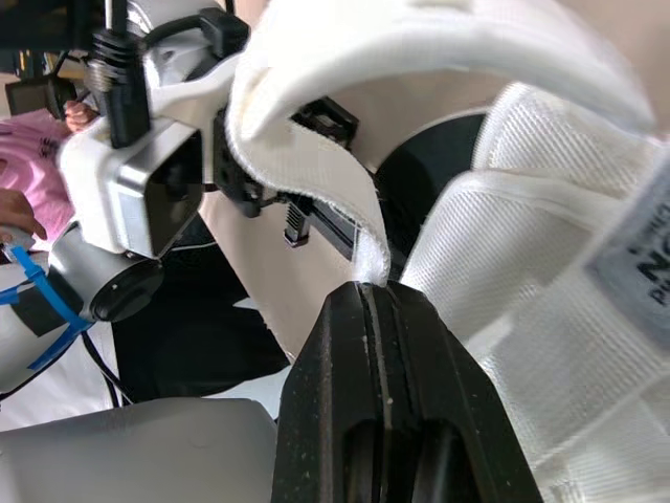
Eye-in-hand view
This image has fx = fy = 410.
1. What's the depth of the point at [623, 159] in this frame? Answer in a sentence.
From the lens, the point at [623, 159] is about 9.6 centimeters away.
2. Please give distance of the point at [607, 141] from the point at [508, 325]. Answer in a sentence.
The point at [508, 325] lies at a distance from the point at [607, 141] of about 5.3 centimeters.
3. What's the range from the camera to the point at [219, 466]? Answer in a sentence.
From where the picture was taken, the point at [219, 466] is about 27.3 centimeters away.
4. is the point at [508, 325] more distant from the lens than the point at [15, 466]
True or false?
false
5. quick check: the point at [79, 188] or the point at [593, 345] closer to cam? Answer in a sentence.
Of the point at [593, 345] and the point at [79, 188], the one nearer the lens is the point at [593, 345].
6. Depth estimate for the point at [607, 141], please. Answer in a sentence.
The point at [607, 141] lies at roughly 9.8 centimeters from the camera.
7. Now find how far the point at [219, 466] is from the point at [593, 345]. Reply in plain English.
Straight-line distance, the point at [593, 345] to the point at [219, 466]: 25.7 centimeters.
